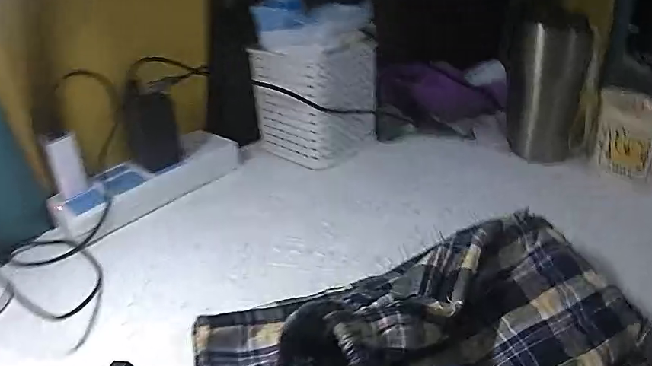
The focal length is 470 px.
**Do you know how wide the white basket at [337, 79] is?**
0.118 metres.

